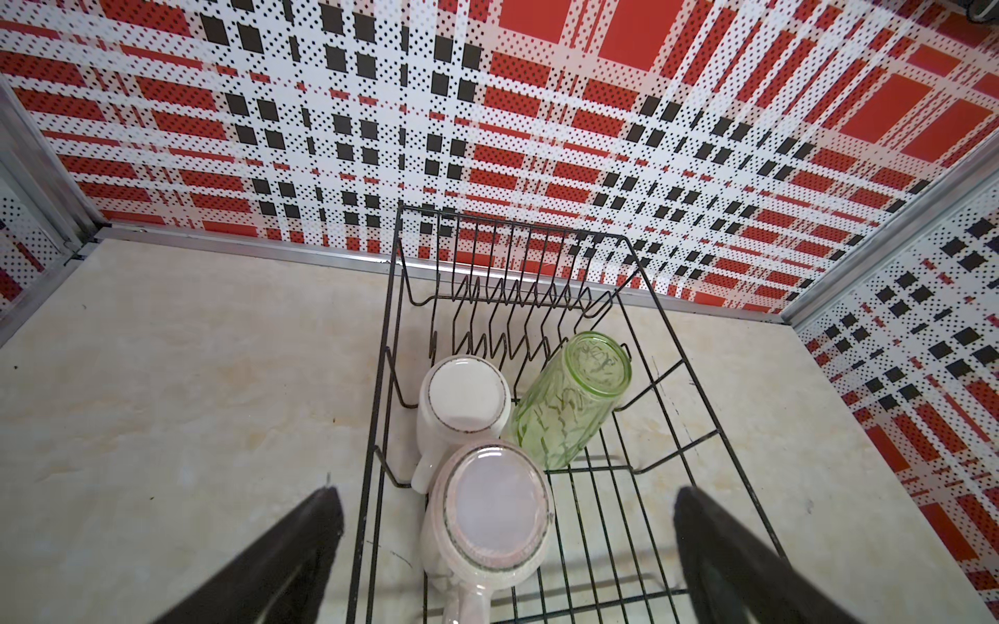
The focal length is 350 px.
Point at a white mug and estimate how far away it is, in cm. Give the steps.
Location: (463, 397)
Edges: (415, 421), (502, 430)
Size in the image = √((502 − 415)² + (430 − 421)²) = 87 px
Physical size ≈ 7.4 cm
Depth = focal length × physical size ÷ size in the image = 350 × 7.4 ÷ 87 = 29.8 cm
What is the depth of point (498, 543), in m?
0.220
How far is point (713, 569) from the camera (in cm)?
7.8
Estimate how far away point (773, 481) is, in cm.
46.8
